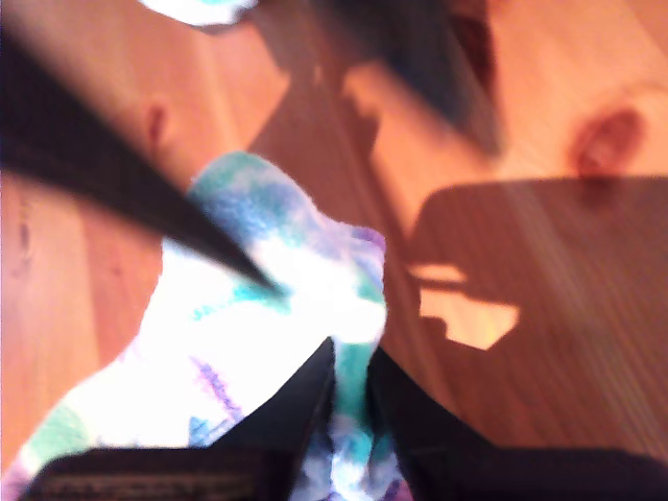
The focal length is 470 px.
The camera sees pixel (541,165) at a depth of 14.5 centimetres.
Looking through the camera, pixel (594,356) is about 12.9 centimetres away.
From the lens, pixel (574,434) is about 12.7 centimetres away.
